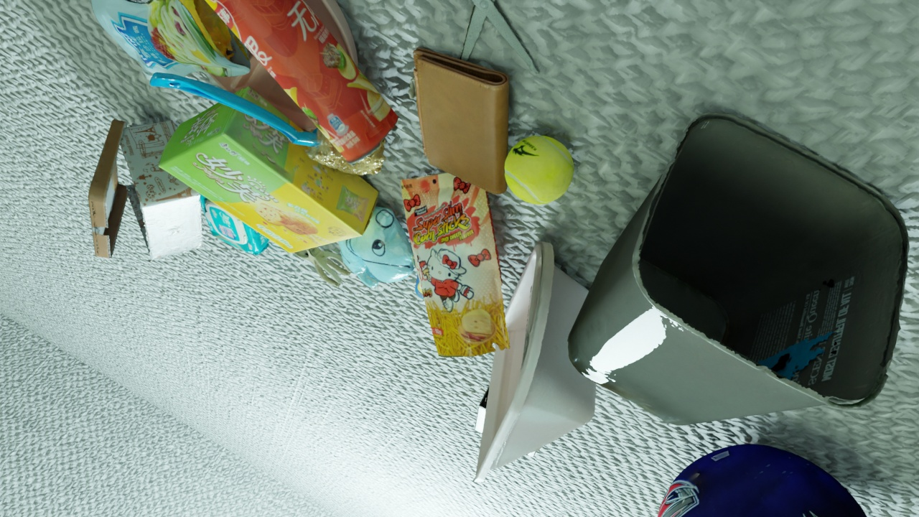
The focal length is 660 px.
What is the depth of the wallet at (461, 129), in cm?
64.4
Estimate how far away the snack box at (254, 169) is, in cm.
79.8
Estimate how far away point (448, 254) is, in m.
0.71
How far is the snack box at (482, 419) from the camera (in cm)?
109.4
